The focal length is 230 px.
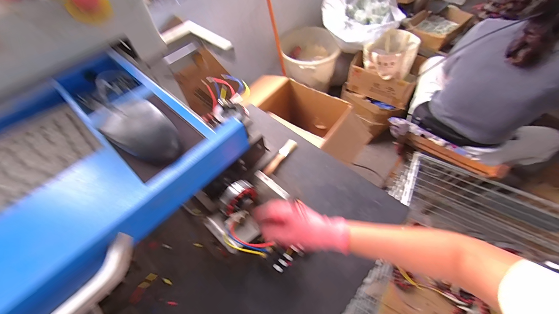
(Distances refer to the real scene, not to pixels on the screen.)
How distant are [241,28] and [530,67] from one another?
124.5 centimetres

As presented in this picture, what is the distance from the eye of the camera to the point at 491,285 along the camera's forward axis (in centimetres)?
30.5

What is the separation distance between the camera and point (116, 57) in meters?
0.37

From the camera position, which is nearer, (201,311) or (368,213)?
(201,311)

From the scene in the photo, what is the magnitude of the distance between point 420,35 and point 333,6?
0.50 meters

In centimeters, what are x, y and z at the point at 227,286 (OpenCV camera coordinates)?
(-11.4, 28.7, 51.9)

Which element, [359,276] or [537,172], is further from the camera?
[537,172]

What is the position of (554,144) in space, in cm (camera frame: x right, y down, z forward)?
(122.9, -5.8, 105.0)

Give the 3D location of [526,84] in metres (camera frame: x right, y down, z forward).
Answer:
(0.795, -0.234, 0.757)

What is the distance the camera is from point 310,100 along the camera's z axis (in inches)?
51.45

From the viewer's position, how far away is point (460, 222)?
1042mm

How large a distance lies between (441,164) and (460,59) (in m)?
0.39

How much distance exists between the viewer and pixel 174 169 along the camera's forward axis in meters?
0.27

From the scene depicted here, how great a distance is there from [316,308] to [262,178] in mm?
304

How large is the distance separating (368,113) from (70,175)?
1.43m

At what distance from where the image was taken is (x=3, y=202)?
0.26 metres

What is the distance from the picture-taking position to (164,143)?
0.26 meters

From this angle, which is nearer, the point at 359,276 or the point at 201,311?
the point at 201,311

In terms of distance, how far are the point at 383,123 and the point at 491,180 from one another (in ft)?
2.31

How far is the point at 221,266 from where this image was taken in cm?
53.5

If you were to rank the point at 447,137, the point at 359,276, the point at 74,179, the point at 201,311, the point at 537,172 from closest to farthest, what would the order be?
the point at 74,179
the point at 201,311
the point at 359,276
the point at 447,137
the point at 537,172

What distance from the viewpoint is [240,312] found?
0.50 m

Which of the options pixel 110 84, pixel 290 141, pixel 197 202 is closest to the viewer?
pixel 110 84
